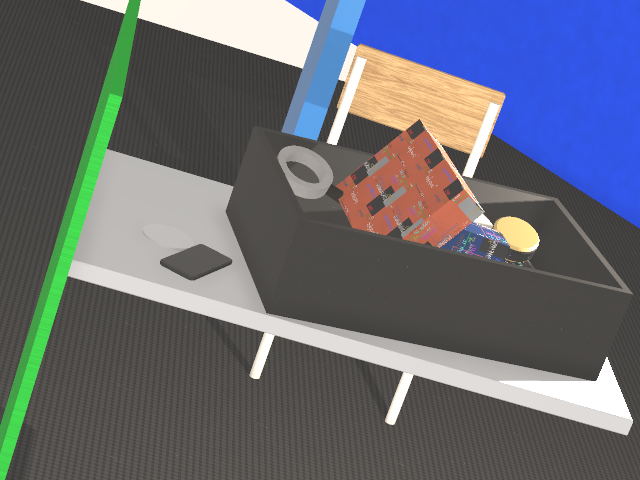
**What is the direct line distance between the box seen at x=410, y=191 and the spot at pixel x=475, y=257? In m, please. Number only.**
0.17

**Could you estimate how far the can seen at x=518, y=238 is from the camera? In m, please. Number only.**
3.34

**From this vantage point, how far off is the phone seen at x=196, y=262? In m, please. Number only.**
3.16

